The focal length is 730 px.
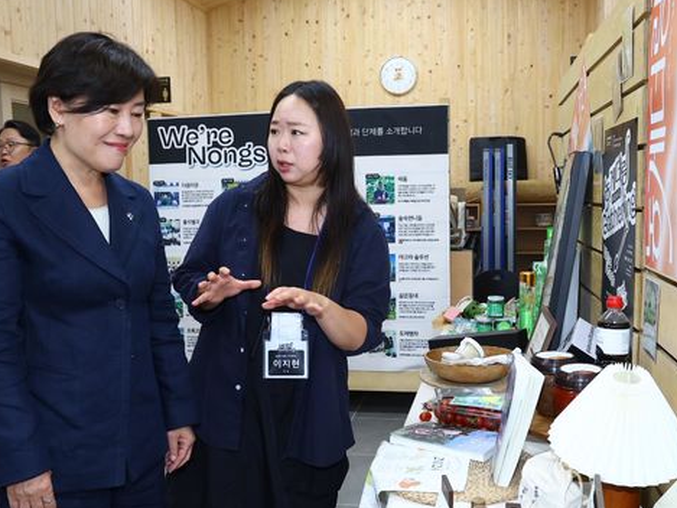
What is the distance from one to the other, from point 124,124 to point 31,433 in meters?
0.63

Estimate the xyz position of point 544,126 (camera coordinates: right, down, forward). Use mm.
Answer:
(2224, -1372, 7911)

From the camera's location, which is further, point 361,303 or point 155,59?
point 155,59

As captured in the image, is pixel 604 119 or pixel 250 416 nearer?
pixel 250 416

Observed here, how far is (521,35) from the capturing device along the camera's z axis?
796 centimetres

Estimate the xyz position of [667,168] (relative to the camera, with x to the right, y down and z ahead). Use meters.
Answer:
(0.65, -0.17, 1.44)

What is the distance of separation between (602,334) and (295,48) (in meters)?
7.48

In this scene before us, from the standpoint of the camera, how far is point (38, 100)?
1.48 meters

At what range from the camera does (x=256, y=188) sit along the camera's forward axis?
1.86m

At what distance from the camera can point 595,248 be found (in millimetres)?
2323

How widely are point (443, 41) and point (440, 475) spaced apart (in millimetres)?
7244

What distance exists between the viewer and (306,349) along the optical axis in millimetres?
1713

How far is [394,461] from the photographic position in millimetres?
1608

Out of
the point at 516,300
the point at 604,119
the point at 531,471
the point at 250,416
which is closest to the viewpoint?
the point at 531,471

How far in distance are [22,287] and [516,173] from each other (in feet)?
21.8

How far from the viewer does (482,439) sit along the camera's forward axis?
5.61ft

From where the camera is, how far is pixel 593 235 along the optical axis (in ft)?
7.70

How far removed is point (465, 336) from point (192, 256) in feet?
3.13

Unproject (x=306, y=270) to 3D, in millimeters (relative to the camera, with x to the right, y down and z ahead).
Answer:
(-77, 41, 1775)

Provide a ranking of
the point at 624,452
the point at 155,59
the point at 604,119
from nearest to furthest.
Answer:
the point at 624,452
the point at 604,119
the point at 155,59

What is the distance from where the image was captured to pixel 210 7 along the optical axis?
8677mm

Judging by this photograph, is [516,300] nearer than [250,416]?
No

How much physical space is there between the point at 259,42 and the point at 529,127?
10.6 feet
